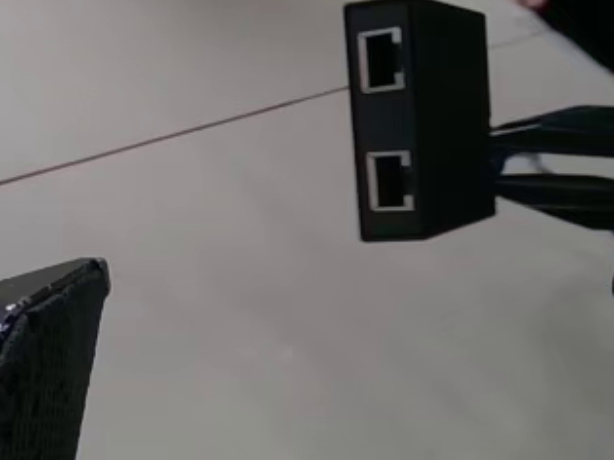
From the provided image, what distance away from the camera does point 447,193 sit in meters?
0.198

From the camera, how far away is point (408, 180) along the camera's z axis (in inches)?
7.34

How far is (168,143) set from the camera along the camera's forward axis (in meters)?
0.322

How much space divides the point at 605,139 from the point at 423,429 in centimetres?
11.3

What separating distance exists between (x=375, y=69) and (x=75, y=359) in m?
0.116

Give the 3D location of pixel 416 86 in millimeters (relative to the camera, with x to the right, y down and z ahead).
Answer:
(25, -34, 180)

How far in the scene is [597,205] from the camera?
0.236 m

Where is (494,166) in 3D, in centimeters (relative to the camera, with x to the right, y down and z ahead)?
(5.4, -1.8, 22.4)

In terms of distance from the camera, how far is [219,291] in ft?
0.885

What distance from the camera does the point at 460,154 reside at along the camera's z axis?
20.3 cm

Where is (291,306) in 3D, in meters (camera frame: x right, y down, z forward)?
(-0.006, 0.028, 0.280)

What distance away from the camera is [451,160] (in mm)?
199

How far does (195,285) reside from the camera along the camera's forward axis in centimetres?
26.6

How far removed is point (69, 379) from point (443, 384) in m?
0.219

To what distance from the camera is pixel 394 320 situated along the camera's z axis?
303 millimetres
